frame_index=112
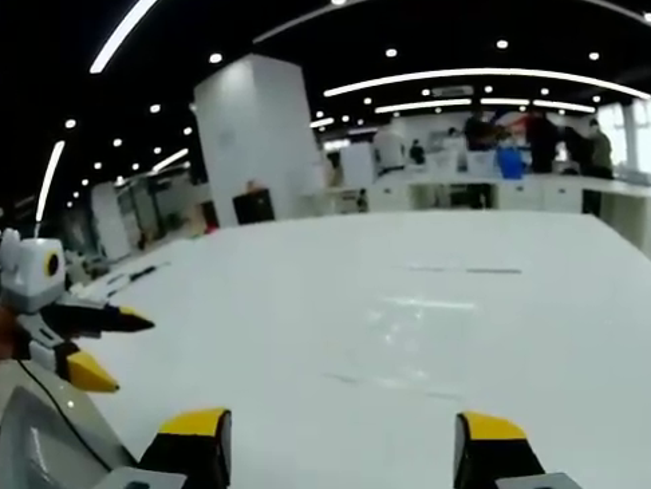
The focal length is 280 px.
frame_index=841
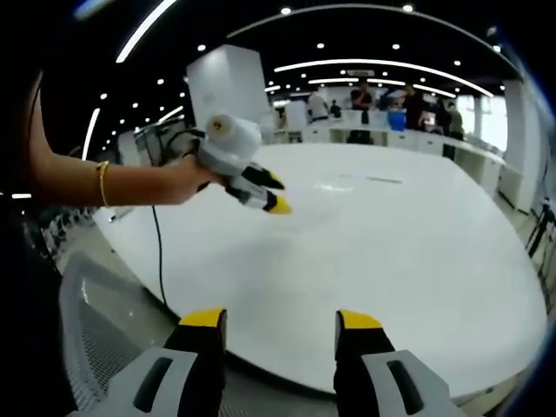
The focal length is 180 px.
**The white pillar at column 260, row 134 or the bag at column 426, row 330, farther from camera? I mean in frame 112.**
the white pillar

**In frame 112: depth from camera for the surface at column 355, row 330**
41.7 centimeters

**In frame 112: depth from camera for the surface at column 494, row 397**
23.2 centimeters

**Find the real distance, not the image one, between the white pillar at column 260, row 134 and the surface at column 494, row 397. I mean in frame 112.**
284.3 centimeters

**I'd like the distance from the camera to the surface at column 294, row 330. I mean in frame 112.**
45.0 centimeters

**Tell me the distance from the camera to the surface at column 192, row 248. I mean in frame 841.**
36.4 centimeters

